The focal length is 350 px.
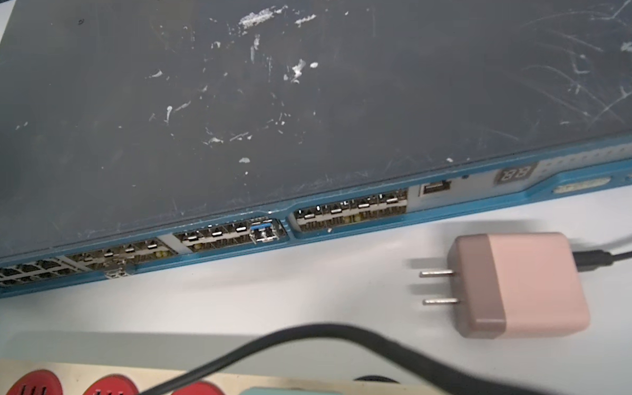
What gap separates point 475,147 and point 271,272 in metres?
0.12

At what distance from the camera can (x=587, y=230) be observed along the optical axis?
186 millimetres

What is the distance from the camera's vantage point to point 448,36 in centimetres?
20.2

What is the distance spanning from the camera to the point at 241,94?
0.21m

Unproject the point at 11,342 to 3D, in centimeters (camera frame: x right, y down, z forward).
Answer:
(-19.8, 8.7, 21.0)

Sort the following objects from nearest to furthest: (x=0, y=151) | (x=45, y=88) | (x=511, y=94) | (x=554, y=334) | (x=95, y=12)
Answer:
1. (x=554, y=334)
2. (x=511, y=94)
3. (x=0, y=151)
4. (x=45, y=88)
5. (x=95, y=12)

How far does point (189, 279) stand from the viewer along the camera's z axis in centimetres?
21.0

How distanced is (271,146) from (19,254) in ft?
0.51

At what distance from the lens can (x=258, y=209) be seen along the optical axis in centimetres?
17.4

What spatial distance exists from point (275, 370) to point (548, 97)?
0.584 ft

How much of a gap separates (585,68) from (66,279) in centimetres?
30.7

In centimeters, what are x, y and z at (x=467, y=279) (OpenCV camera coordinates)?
(6.6, 3.5, 16.0)

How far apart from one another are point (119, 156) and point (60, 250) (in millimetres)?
59

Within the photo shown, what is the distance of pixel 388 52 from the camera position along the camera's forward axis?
0.672 feet

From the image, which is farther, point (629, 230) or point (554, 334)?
point (629, 230)

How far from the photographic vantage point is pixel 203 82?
22.3 cm

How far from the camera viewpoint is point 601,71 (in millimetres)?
174

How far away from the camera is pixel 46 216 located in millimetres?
196

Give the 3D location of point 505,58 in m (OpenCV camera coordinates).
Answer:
(0.092, -0.063, 0.188)

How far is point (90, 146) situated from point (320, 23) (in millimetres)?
159

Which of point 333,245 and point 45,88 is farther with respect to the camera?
point 45,88

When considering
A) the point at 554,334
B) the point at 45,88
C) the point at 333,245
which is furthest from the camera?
the point at 45,88

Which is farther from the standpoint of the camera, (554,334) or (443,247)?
(443,247)
